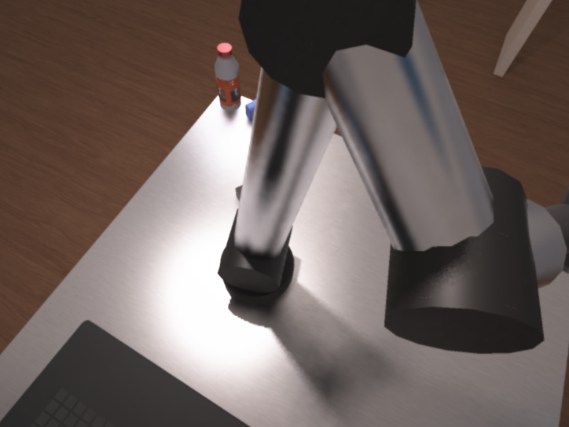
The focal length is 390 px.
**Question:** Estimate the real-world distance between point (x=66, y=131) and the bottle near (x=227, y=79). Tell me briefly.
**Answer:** The 3D distance between point (x=66, y=131) and the bottle near (x=227, y=79) comes to 1513 millimeters.

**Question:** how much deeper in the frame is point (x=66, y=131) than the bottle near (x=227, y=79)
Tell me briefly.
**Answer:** The extra depth of point (x=66, y=131) over the bottle near (x=227, y=79) is 1141 millimeters.

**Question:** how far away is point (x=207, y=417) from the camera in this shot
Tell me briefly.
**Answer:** From the lens, point (x=207, y=417) is about 613 millimeters away.

